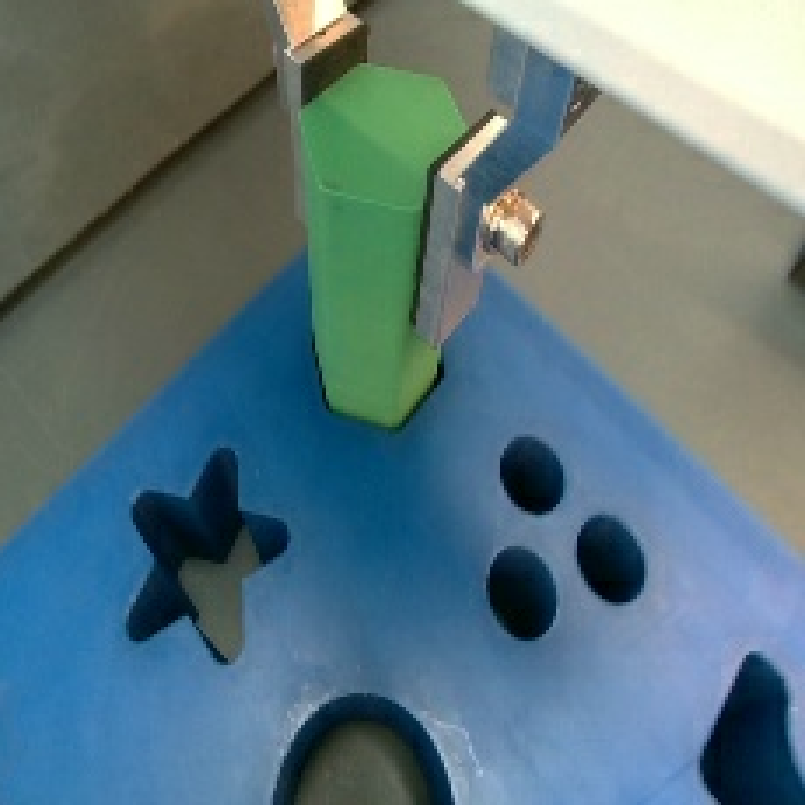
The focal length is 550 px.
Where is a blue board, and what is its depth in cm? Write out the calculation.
Pixel: (526, 579)
Endpoints: (19, 533), (768, 533)
Size in pixels = 768 - 19 = 749 px
Actual size ≈ 20.6 cm
Distance = focal length × actual size / size in pixels = 550 × 20.6 / 749 = 15.1 cm
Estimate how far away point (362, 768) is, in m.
0.156
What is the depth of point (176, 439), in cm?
16.2
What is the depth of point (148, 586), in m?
0.148
